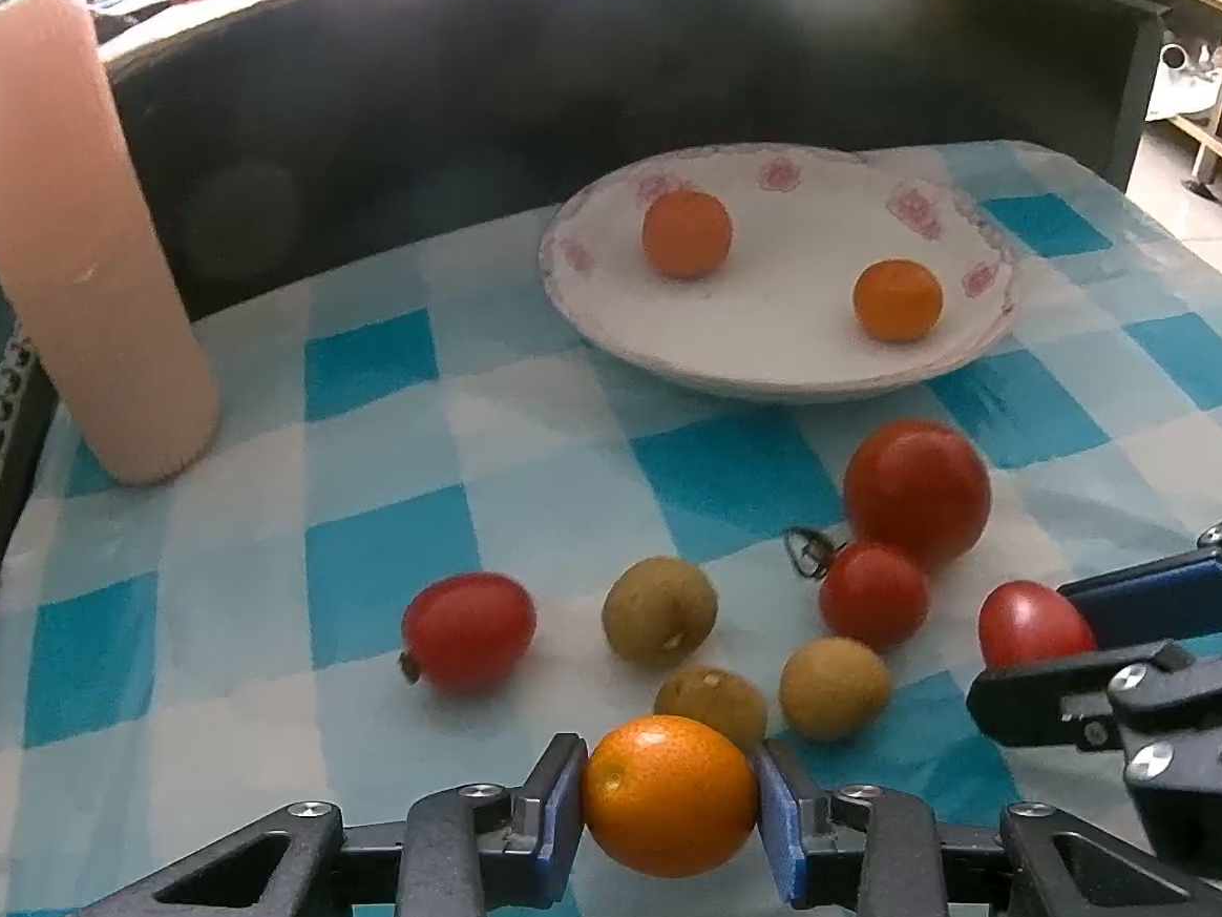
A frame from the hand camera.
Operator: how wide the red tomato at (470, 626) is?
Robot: Approximately 33mm.
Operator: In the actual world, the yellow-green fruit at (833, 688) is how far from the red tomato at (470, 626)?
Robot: Estimated: 87mm.
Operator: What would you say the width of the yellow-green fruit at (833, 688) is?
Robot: Something like 26mm.
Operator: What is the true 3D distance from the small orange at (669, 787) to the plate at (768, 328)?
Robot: My estimate is 201mm.
